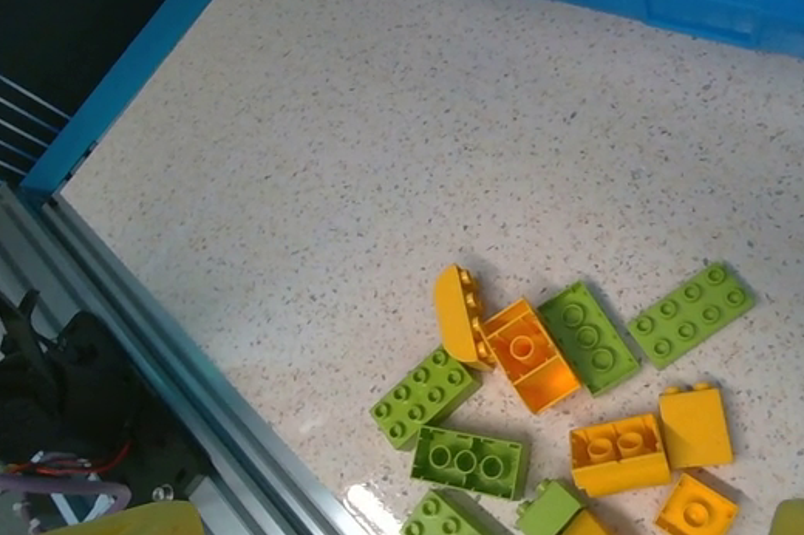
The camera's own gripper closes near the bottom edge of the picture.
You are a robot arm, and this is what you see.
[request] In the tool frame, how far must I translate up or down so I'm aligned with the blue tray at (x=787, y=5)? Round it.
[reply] 7 centimetres up
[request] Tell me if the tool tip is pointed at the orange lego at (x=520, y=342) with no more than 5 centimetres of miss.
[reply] Nope
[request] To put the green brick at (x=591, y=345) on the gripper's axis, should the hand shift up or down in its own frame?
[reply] Down
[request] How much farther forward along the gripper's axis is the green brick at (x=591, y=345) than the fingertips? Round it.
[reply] 24 centimetres
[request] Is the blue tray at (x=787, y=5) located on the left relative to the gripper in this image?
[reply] Nope
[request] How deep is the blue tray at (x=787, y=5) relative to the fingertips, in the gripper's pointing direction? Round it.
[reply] 29 centimetres
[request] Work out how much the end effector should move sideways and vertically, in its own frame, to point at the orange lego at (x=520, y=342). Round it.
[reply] 2 centimetres to the right, then 9 centimetres down
